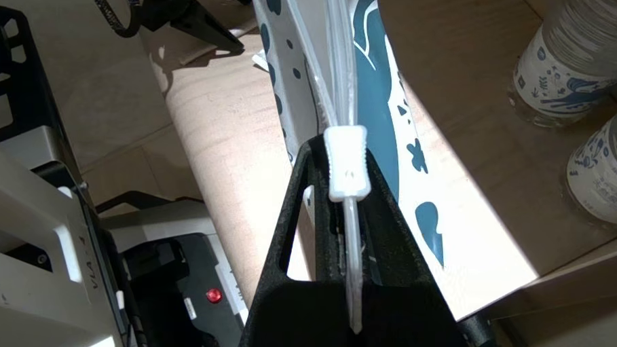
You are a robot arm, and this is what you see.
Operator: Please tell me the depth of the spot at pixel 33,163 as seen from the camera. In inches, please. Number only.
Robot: 19.3
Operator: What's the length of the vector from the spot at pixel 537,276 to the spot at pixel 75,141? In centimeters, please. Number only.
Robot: 133.8
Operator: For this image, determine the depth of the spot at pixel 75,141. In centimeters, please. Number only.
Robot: 131.5
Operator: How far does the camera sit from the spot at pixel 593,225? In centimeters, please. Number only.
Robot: 34.3
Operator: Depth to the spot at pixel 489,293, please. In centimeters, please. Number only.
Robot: 32.7
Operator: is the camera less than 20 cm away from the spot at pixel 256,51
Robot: no
